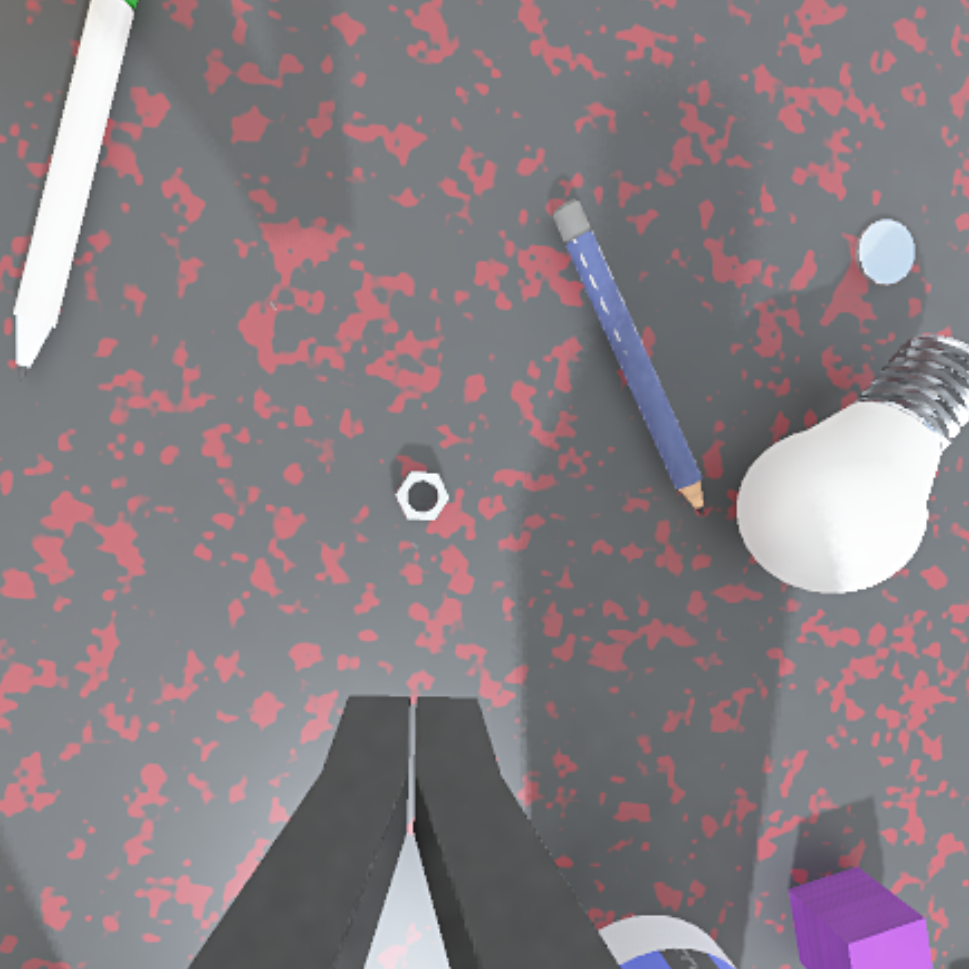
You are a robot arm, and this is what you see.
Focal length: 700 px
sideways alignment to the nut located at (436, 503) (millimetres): right: 5
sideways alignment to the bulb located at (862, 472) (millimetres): right: 110
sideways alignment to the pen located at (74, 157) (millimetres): left: 83
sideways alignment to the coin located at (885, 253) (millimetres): right: 143
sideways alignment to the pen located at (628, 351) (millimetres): right: 60
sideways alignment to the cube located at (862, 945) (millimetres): right: 128
